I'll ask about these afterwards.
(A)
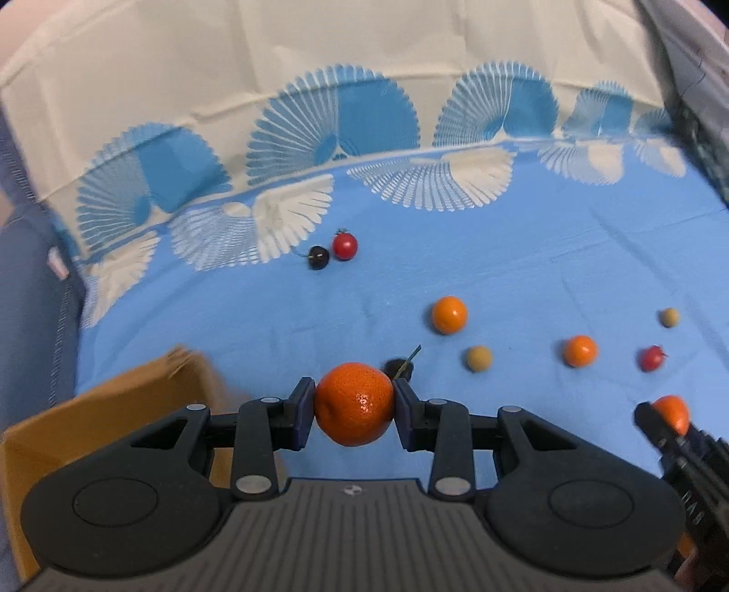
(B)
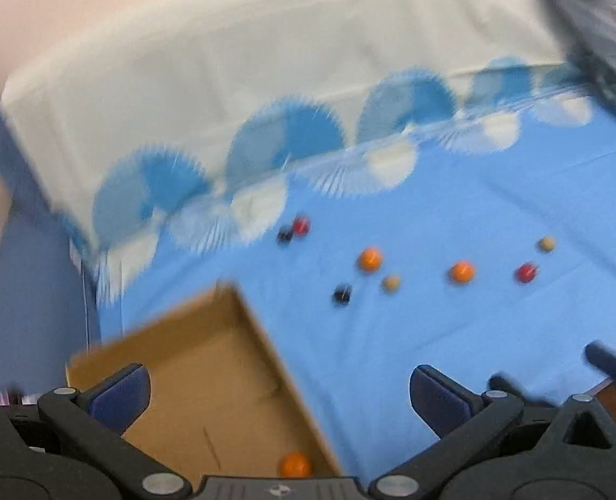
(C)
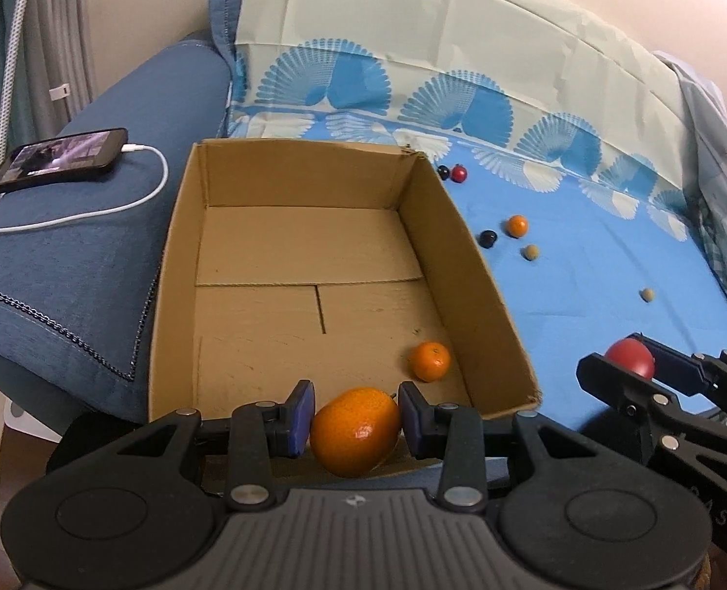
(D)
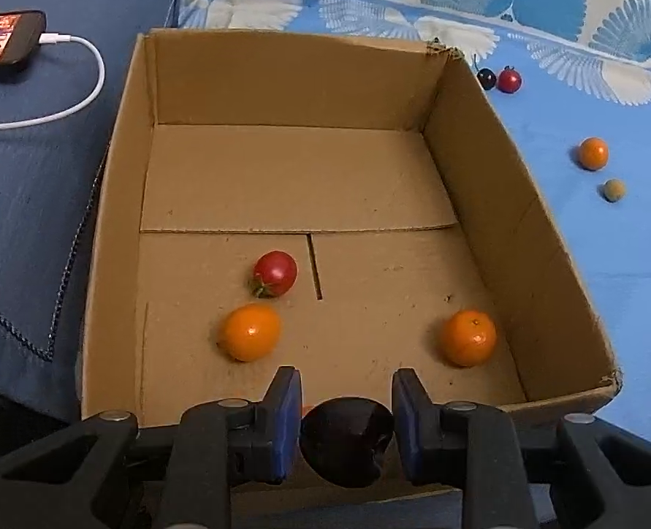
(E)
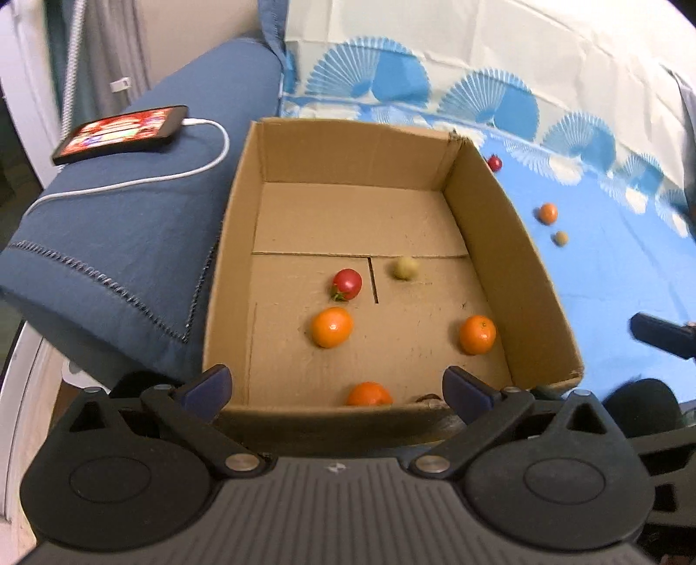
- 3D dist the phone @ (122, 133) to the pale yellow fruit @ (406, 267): 13.7 in
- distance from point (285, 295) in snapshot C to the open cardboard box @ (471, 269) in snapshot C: 7.8 in
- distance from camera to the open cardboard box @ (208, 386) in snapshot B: 21.7 in
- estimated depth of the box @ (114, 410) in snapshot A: 9.2 in
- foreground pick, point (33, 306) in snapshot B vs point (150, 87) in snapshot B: Point (33, 306) in snapshot B
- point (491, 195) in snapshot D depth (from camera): 16.3 in
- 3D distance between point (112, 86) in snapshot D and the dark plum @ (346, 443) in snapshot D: 15.0 in
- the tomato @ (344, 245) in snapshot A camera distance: 15.8 in
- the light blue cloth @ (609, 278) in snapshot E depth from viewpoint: 17.2 in
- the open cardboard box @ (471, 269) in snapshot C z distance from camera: 13.8 in
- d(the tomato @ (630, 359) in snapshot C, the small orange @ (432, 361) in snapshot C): 8.4 in
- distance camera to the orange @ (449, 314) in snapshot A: 13.1 in
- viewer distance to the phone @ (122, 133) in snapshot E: 9.9 in
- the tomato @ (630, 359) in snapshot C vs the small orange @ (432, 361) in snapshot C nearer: The tomato
